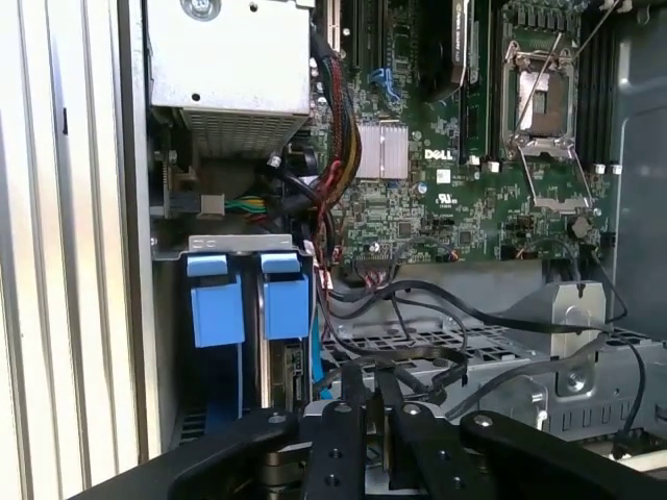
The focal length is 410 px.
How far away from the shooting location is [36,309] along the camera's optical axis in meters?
0.29

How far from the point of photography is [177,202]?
0.603 ft

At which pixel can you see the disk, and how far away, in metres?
[283, 376], 0.192 metres

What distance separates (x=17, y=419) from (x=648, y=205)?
54.8cm

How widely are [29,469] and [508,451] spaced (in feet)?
1.15

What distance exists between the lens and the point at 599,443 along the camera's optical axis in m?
0.32

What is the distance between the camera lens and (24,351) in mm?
291

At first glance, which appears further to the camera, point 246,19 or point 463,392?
point 463,392

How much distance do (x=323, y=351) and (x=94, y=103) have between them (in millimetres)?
244

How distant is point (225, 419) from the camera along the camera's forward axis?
0.24m

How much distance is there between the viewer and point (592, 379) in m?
0.31

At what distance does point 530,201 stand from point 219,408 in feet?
1.04

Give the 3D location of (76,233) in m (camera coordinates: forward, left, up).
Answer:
(0.295, 0.184, 0.016)

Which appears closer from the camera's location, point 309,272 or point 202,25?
point 202,25

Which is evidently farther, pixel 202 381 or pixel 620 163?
pixel 620 163

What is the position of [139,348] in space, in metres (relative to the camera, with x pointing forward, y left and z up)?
(0.162, 0.077, -0.037)

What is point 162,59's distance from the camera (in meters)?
0.15

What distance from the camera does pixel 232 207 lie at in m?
0.24
